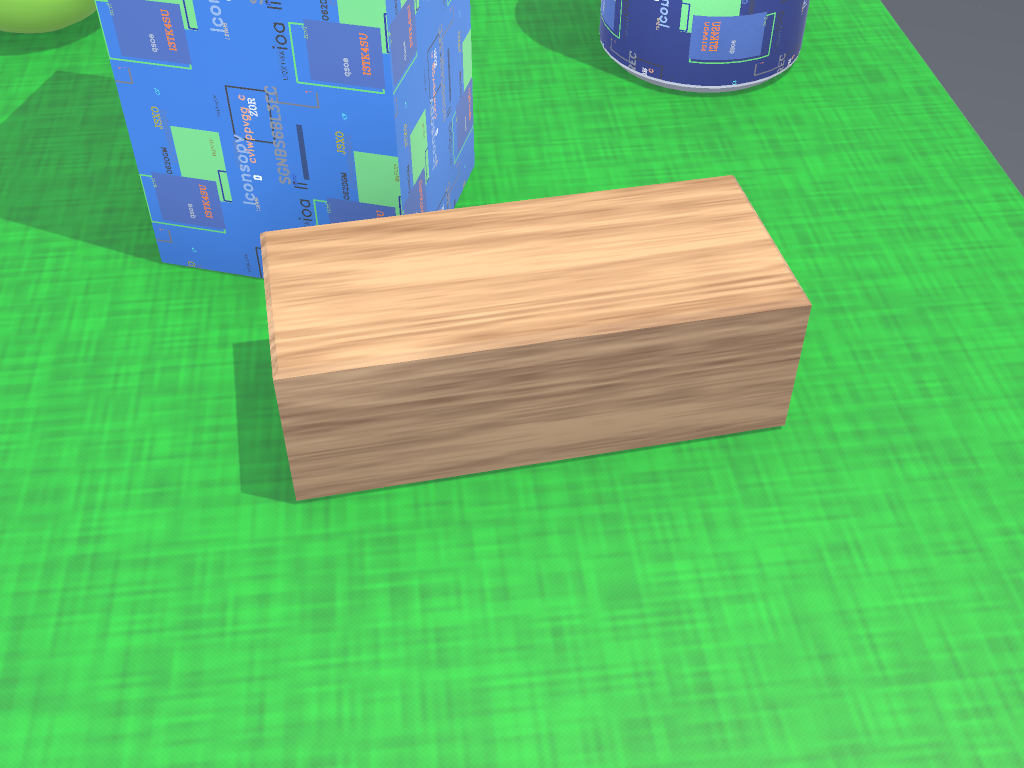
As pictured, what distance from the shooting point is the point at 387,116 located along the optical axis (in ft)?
0.970

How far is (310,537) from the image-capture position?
0.906ft

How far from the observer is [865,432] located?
30.0 centimetres

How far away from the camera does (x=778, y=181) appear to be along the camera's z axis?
38.1cm

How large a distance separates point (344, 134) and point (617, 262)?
0.079 metres

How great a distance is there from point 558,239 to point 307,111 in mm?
72

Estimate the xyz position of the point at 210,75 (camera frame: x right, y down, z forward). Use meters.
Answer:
(-0.076, -0.078, 0.300)

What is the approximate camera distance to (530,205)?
29.9cm

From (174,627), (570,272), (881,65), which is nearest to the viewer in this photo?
(174,627)

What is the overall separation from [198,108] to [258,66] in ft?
0.078

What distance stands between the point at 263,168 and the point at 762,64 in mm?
189

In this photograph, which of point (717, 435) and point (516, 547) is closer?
point (516, 547)

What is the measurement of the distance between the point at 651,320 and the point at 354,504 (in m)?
0.083

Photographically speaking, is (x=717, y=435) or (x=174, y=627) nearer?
(x=174, y=627)

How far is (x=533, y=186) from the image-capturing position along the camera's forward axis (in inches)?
14.91

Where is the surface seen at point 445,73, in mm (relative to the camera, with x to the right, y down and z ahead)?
(-19, -87, 334)

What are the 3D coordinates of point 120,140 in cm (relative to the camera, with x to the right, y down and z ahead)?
(-13.1, -8.1, 39.9)

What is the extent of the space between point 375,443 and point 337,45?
9.6 cm

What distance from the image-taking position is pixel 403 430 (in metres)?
0.273

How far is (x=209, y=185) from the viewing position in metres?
0.325

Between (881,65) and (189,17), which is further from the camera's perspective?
(881,65)

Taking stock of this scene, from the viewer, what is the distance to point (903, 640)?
256mm

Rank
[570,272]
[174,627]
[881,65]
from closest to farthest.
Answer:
[174,627]
[570,272]
[881,65]
